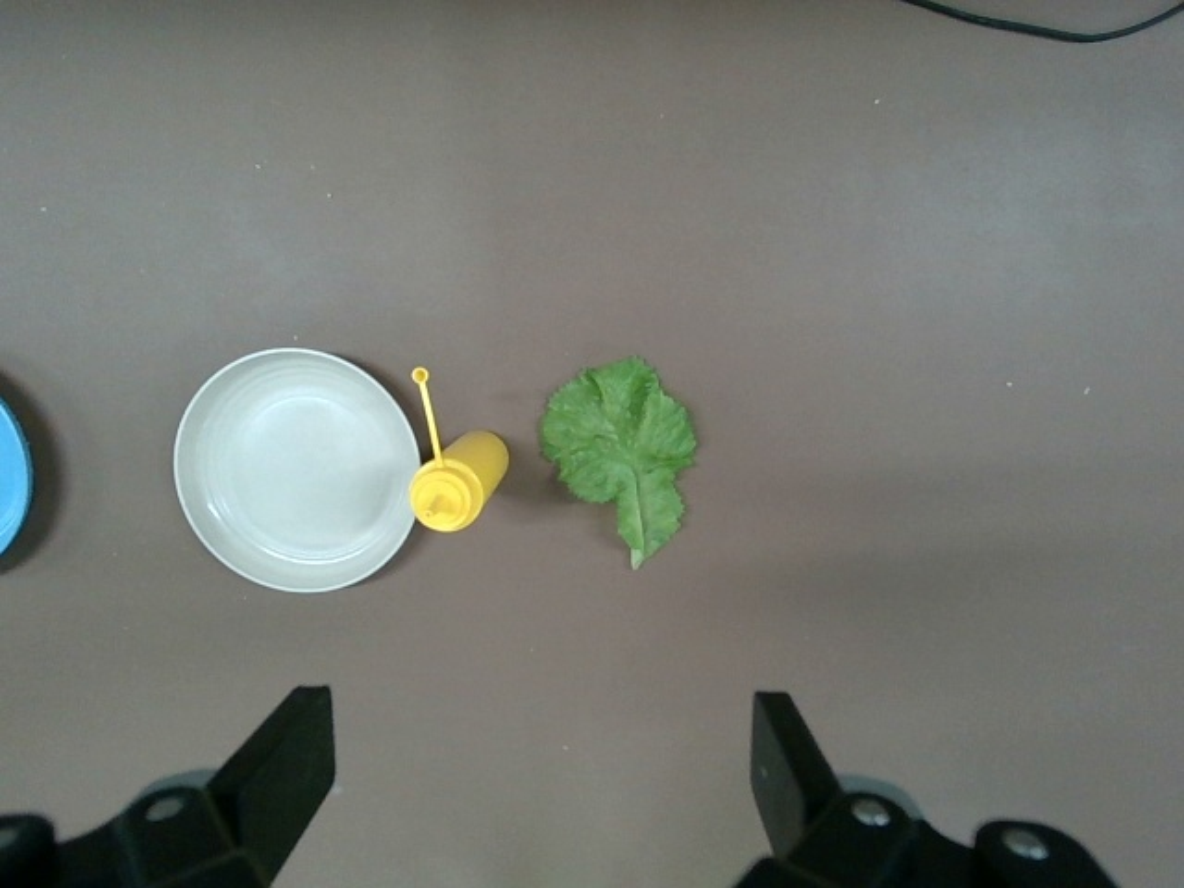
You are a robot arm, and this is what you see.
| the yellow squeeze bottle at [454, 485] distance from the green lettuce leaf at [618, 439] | 170 millimetres |
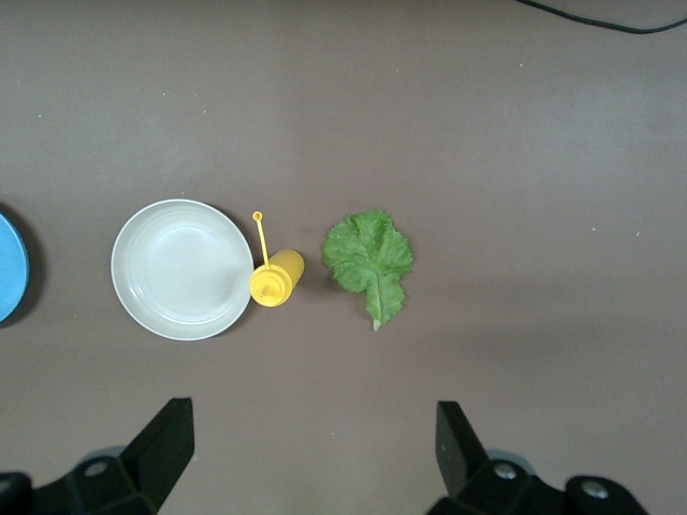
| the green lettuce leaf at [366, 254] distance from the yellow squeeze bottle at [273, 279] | 170 millimetres |
